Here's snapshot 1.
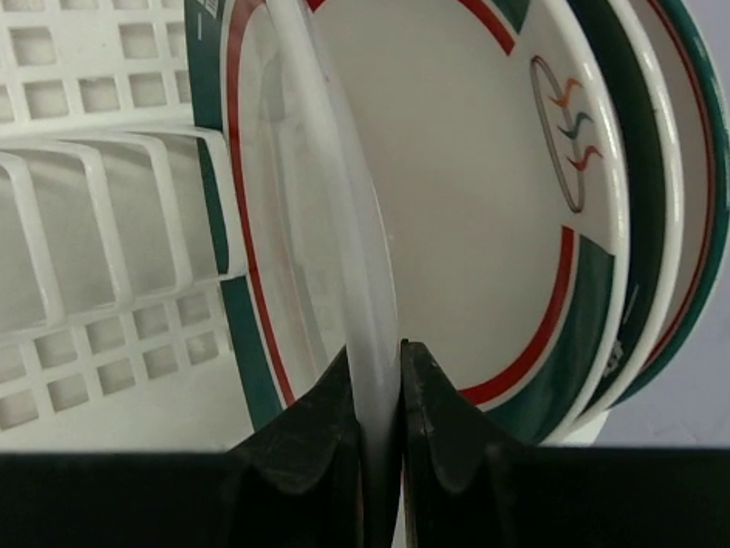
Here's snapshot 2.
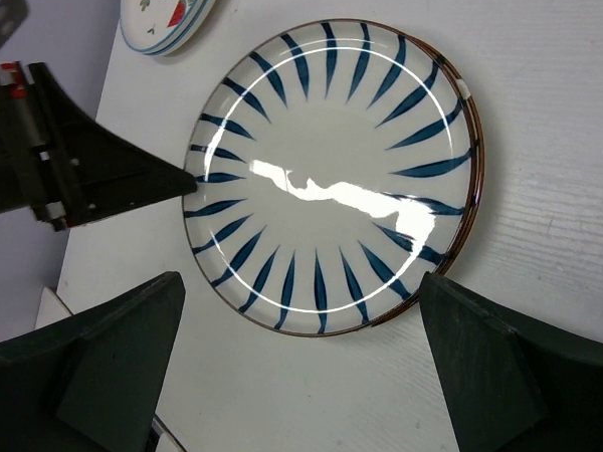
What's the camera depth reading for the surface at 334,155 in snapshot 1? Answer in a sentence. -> The surface at 334,155 in snapshot 1 is at a depth of 110 mm.
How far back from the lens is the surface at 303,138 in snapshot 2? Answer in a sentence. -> The photo places the surface at 303,138 in snapshot 2 at a depth of 294 mm.
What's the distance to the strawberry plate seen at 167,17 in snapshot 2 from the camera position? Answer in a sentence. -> Measured from the camera, the strawberry plate seen at 167,17 in snapshot 2 is 439 mm away.
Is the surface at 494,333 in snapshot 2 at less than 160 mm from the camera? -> yes
